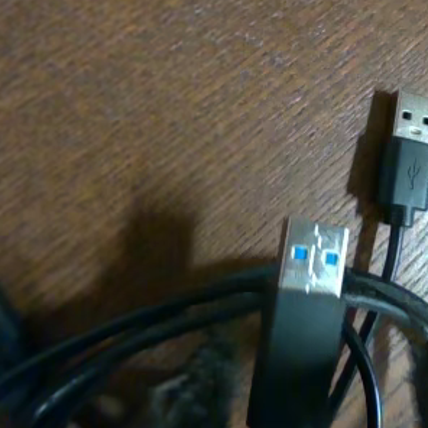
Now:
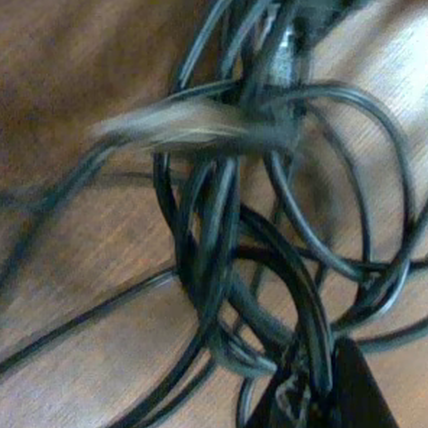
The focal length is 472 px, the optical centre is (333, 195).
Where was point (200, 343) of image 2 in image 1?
out of view
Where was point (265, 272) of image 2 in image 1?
out of view
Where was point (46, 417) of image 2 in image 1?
out of view
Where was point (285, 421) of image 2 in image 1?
on the gripper
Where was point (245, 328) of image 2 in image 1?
out of view
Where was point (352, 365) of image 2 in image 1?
on the gripper
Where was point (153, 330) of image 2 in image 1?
out of view
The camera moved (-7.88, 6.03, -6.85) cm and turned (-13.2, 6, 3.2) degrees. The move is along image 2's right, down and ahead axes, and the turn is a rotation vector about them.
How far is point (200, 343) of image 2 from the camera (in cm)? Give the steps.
Match in image 1: out of view, so can't triangulate
Estimated depth ≈ 14.1 cm
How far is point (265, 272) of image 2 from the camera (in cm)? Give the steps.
Match in image 1: out of view, so can't triangulate
Estimated depth ≈ 15.6 cm
